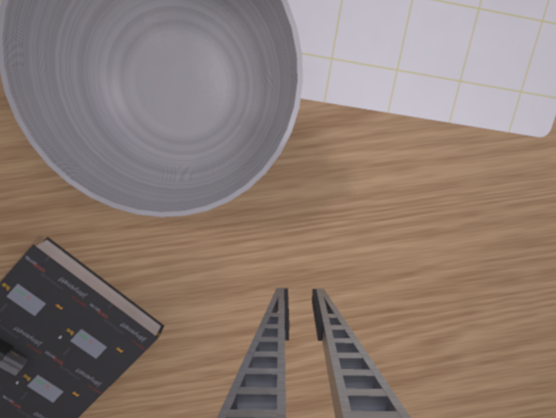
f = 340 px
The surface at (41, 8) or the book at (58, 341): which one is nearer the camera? The surface at (41, 8) is nearer the lens.
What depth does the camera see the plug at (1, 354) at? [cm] 26.4cm, roughly.
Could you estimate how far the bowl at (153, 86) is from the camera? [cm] The bowl at (153, 86) sits about 24.5cm away.
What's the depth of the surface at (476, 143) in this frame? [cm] Maybe 27.0cm.
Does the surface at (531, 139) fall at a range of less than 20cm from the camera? no
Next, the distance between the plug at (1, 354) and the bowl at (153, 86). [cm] Around 23.7cm, point to point.
